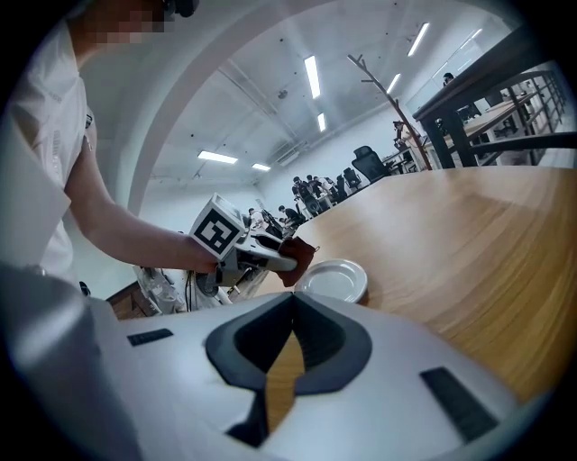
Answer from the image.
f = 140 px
- If you measured straight from pixel (x=336, y=144) to pixel (x=288, y=279) with a ruler, what would you get? A rough figure will do.
- Somewhere around 5.9 m.
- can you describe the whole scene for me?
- a fisheye view from a gripper looks across a wooden table with a round, pale plate on it. on the left, a person in a white top is holding another device with a black and white square marker on it. behind them is a big white room with ceiling lights, office chairs and some people in the distance.
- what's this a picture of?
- it's a gripper's view of someone holding a marker-tagged device next to a plate on a table in a bright, office-like room.
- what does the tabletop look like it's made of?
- it looks like wood, or something with a wood-grain finish.
- Checking: how far is the point at (x=297, y=256) from pixel (x=214, y=183)? A rough figure will do.
- About 5.2 m.
